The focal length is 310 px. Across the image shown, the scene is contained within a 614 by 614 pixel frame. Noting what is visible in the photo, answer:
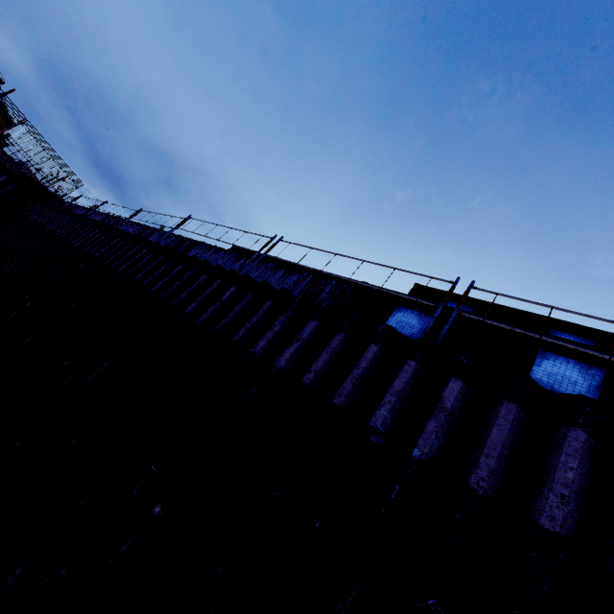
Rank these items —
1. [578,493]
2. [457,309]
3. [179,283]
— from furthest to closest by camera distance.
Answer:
1. [179,283]
2. [457,309]
3. [578,493]

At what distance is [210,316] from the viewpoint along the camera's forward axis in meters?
5.40

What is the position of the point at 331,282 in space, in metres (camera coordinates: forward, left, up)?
(8.70, -0.69, 0.69)

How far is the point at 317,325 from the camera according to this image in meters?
4.43

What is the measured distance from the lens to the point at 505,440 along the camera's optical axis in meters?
2.76

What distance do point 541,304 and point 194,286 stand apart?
5.72m

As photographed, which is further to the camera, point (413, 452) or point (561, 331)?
point (561, 331)

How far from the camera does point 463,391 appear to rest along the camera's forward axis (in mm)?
3186

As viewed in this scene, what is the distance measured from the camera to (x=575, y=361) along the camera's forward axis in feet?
17.5

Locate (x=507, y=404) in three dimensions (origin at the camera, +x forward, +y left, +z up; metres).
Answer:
(2.94, -1.92, -0.93)

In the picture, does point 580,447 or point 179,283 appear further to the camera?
point 179,283

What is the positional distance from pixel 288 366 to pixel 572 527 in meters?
3.02

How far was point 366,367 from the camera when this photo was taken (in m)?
3.71

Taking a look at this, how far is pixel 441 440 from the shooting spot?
296cm

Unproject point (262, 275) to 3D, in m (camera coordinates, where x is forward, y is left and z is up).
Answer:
(9.98, 1.45, 1.01)

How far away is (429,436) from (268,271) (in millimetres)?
7838

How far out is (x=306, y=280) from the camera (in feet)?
29.8

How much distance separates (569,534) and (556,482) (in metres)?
0.34

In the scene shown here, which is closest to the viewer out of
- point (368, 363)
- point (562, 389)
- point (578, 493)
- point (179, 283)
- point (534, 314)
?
point (578, 493)

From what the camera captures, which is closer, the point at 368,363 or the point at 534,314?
the point at 368,363

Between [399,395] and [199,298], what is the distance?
4.08m

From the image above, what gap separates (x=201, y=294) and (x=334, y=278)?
157 inches

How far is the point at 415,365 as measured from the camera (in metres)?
3.51
